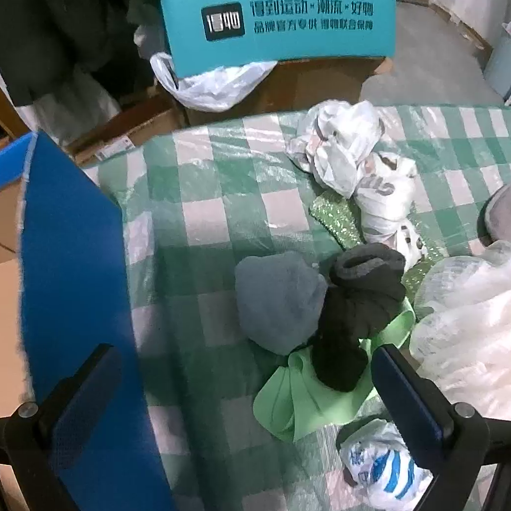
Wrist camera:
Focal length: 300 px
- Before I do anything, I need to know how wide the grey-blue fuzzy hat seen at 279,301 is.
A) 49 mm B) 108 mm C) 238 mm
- A)
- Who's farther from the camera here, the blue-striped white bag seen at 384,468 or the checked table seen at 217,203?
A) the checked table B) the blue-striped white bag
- A)
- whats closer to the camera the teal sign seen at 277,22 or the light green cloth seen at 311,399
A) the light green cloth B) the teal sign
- A)
